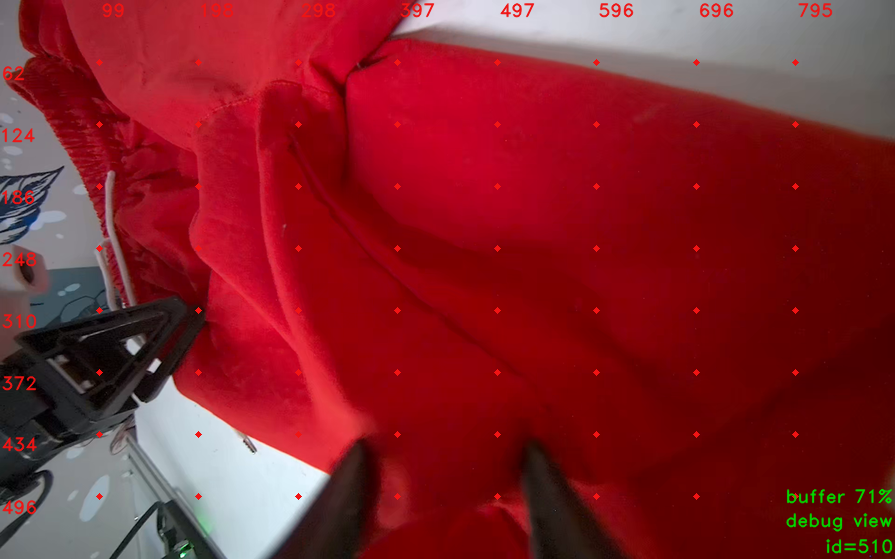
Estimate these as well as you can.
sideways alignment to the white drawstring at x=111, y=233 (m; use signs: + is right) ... -0.292
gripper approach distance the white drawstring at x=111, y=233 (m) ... 0.205
